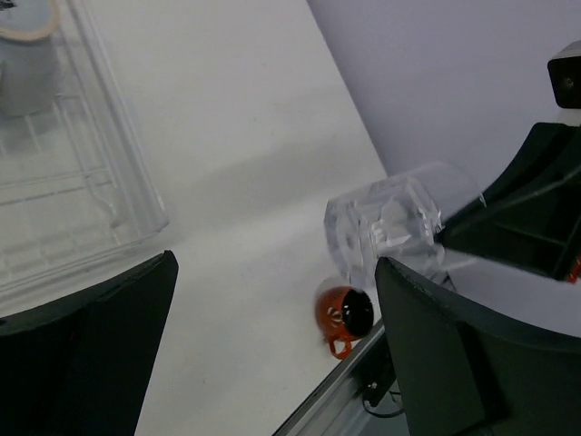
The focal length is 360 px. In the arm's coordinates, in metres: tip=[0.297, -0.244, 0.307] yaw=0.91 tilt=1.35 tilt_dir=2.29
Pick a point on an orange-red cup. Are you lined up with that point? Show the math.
Orange-red cup: pixel (343, 308)
Where the gripper would land if it went straight down: (103, 322)
Offset right in the picture ≈ 0.297 m
Offset up in the picture ≈ 0.040 m
Picture right, in the arm's axes = (cos(yaw), sin(yaw)) = (cos(0.91), sin(0.91)) = (0.614, 0.790)
Picture up, in the arm's axes = (-sin(yaw), cos(yaw)) = (-0.790, 0.614)
Move = offset right * picture right + offset up * picture up = 0.297 * (0.614, 0.790) + 0.040 * (-0.790, 0.614) = (0.151, 0.259) m
Goal = tip + move = (0.297, -0.244) + (0.151, 0.259) = (0.448, 0.015) m
Length of the move = sqrt(0.151^2 + 0.259^2) = 0.300 m
Lined up (within 0.02 m)? 0.300 >= 0.02, so no
